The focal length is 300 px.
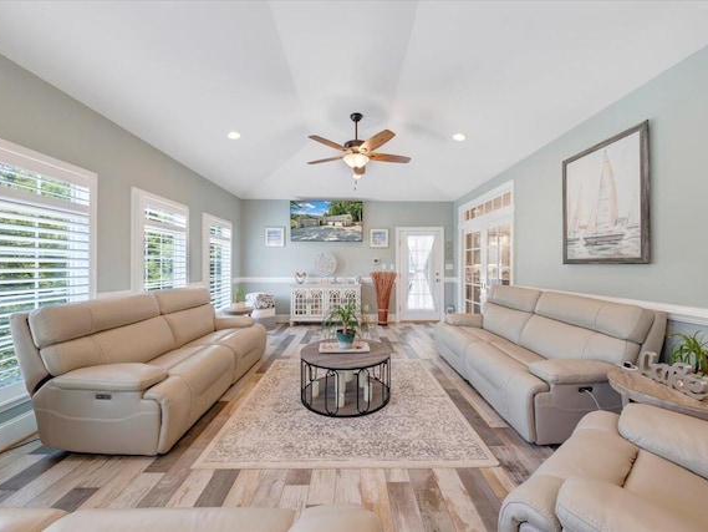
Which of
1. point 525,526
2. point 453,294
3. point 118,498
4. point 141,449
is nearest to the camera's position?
point 525,526

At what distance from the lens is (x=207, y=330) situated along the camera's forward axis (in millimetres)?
3627

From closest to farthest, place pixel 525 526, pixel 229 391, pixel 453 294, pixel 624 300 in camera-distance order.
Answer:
pixel 525 526, pixel 624 300, pixel 229 391, pixel 453 294

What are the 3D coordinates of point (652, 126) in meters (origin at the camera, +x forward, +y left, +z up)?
(2.20, -2.27, 1.06)

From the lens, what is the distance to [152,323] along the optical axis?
291cm

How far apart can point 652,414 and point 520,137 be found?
10.2 ft

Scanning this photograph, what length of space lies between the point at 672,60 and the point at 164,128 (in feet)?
14.7

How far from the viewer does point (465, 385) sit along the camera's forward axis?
3.17 metres

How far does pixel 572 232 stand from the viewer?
297 centimetres

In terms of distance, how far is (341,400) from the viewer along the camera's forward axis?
8.73 ft

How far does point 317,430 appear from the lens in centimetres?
235

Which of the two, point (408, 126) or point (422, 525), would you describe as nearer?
point (422, 525)

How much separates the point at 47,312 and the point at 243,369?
1.74 meters

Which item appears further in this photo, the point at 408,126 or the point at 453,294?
the point at 453,294

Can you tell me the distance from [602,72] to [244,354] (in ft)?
13.7

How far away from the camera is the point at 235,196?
606cm

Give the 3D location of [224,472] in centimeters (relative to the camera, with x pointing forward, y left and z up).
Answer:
(191, 82, -131)

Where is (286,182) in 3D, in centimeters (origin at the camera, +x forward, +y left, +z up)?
(579, 129, 163)

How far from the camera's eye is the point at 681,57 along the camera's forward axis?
6.47ft

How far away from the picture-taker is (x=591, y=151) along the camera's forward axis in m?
2.72

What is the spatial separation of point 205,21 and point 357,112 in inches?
71.8

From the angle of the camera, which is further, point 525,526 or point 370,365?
point 370,365

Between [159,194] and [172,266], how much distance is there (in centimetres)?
91
